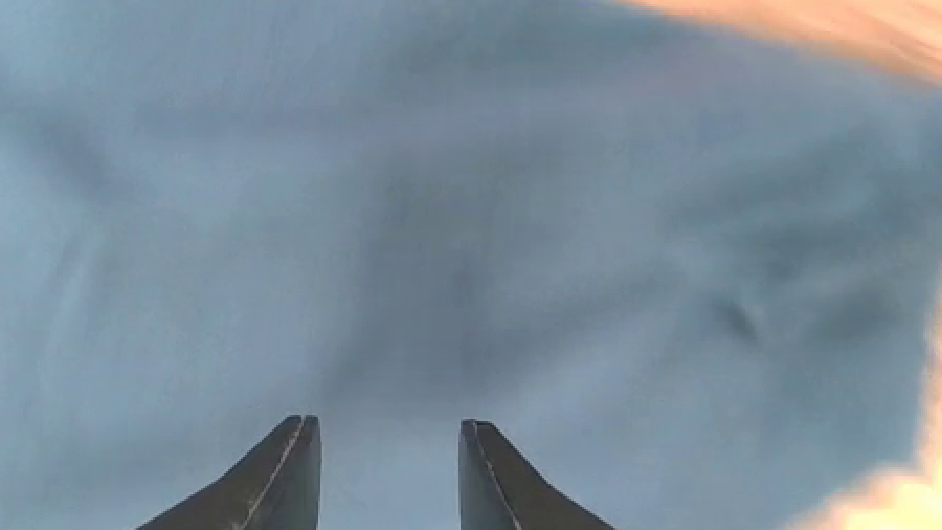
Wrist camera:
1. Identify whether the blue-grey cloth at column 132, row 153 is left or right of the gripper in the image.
left
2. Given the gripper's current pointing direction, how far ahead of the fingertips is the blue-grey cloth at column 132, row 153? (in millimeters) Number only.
68
